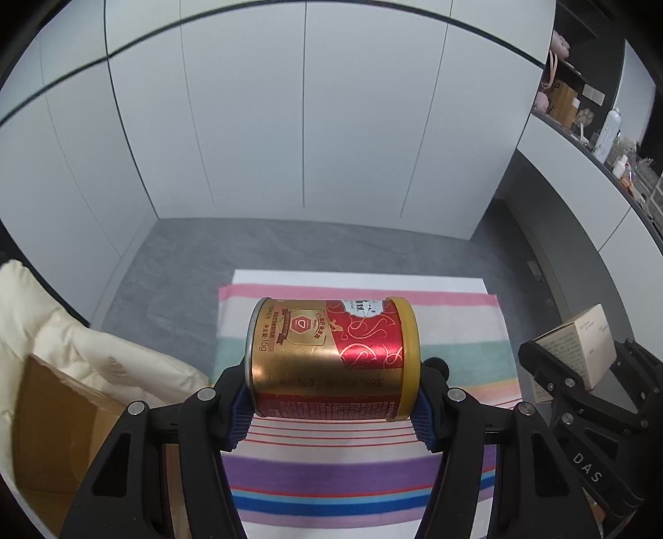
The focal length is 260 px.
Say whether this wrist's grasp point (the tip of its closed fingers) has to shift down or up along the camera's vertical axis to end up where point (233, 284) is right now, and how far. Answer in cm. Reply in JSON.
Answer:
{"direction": "up", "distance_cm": 2.8}

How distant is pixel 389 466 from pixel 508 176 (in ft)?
6.453

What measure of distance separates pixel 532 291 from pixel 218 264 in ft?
5.308

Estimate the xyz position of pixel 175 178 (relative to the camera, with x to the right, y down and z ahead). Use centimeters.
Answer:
(-77.1, -50.9, 103.1)

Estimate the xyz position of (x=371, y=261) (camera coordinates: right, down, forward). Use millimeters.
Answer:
(182, -88, 1123)

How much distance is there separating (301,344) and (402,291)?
16.69 inches

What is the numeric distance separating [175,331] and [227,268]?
1.179 feet

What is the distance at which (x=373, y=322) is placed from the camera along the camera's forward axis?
0.092 metres

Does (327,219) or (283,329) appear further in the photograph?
(327,219)

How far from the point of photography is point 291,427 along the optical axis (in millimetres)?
329

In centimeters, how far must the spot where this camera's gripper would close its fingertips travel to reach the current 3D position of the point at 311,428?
27.2

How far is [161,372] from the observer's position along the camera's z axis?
29.8 cm

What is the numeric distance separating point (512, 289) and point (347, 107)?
1158 mm

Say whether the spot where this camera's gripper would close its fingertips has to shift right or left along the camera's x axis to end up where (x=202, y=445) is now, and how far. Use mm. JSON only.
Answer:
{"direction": "left", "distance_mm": 35}

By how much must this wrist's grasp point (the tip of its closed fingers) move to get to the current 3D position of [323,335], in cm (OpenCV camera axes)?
(-0.2, -1.5, -4.2)

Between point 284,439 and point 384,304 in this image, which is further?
point 284,439

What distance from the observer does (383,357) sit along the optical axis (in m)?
0.085

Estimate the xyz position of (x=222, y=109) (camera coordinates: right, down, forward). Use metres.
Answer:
(-0.423, -0.672, 0.768)

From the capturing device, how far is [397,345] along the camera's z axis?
3.42 inches

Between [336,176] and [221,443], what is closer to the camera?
[221,443]

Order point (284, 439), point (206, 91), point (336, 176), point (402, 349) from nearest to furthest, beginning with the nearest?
1. point (402, 349)
2. point (284, 439)
3. point (206, 91)
4. point (336, 176)

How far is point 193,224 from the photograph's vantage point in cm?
121.1

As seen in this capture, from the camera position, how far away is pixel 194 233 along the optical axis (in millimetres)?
1175

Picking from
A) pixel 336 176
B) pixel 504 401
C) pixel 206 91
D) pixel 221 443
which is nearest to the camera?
pixel 221 443

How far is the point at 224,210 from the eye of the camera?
120.4 centimetres

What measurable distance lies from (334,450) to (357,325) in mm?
319

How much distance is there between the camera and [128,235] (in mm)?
1000
